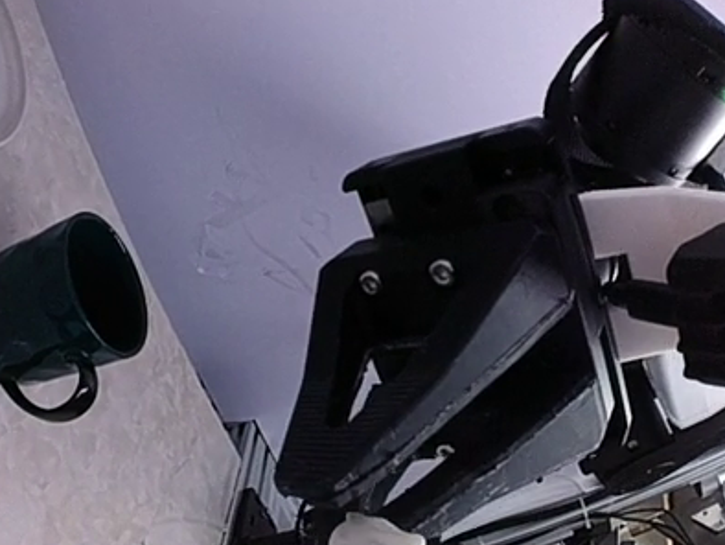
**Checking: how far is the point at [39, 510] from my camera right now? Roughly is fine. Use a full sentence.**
The point at [39, 510] is at a depth of 34 centimeters.

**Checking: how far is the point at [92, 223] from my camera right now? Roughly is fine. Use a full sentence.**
The point at [92, 223] is at a depth of 37 centimeters.

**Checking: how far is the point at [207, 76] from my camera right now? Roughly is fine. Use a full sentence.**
The point at [207, 76] is at a depth of 64 centimeters.

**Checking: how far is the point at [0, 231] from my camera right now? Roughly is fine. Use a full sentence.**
The point at [0, 231] is at a depth of 40 centimeters.

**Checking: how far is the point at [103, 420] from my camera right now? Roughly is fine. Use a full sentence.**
The point at [103, 420] is at a depth of 45 centimeters.

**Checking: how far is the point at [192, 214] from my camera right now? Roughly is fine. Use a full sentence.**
The point at [192, 214] is at a depth of 69 centimeters.

